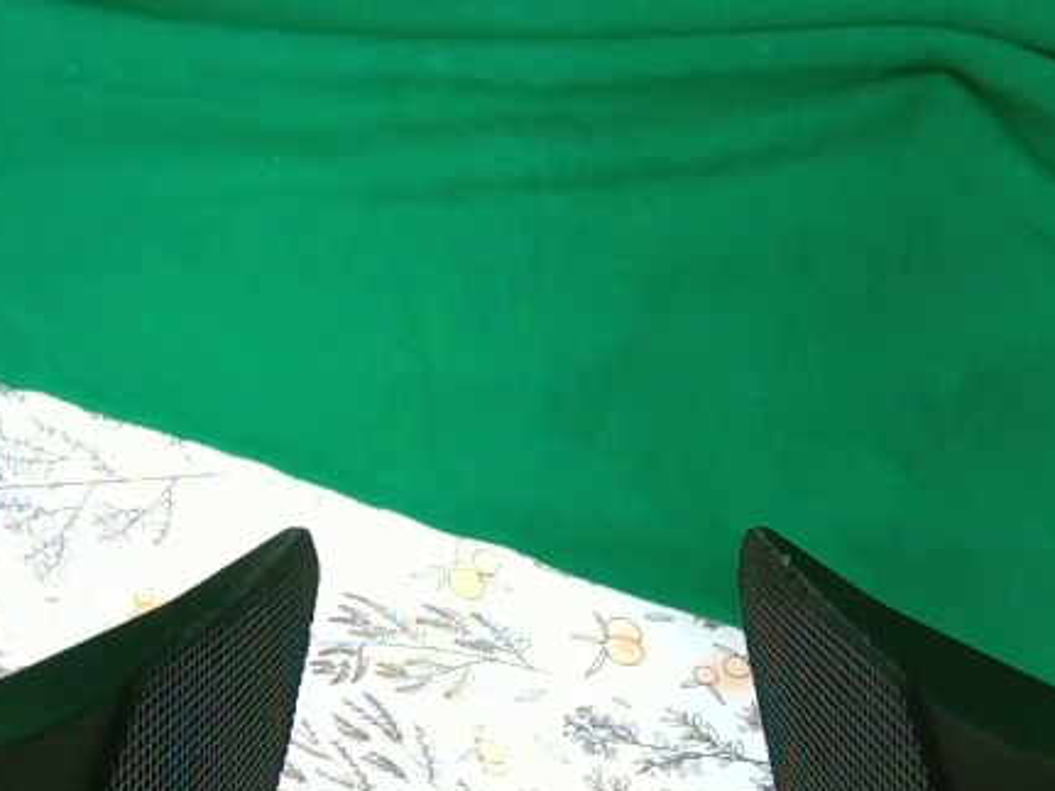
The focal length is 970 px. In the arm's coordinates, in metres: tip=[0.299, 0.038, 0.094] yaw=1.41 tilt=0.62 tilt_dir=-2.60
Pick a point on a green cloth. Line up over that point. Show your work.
Green cloth: at (618, 197)
Spot straight below the gripper: (680, 376)
Error right in the image ≈ -0.015 m
Error up in the image ≈ 0.039 m
Image right, in the arm's axes = (cos(yaw), sin(yaw)) = (cos(1.41), sin(1.41)) = (0.160, 0.987)
Image up, in the arm's axes = (-sin(yaw), cos(yaw)) = (-0.987, 0.160)
Move = error right × image right + error up × image up = -0.015 × (0.160, 0.987) + 0.039 × (-0.987, 0.160) = (-0.041, -0.009) m
Goal = tip + move = (0.299, 0.038) + (-0.041, -0.009) = (0.258, 0.029) m
Distance to move = √((-0.041)² + (-0.009)²) = 0.042 m
Lined up before the move (within 0.02 m)? 0.042 ≥ 0.02, so no
